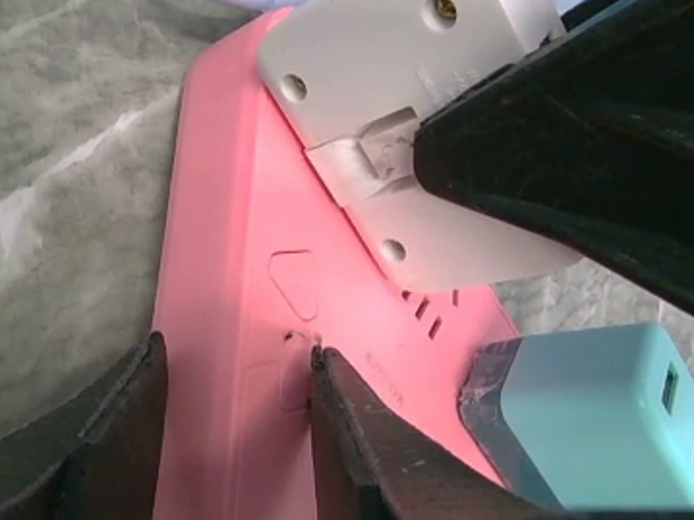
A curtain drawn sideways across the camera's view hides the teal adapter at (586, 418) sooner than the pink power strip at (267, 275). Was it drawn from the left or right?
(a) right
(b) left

a

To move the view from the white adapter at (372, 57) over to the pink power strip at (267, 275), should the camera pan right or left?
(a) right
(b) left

b

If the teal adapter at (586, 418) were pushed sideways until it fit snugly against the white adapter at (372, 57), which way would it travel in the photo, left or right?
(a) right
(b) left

b

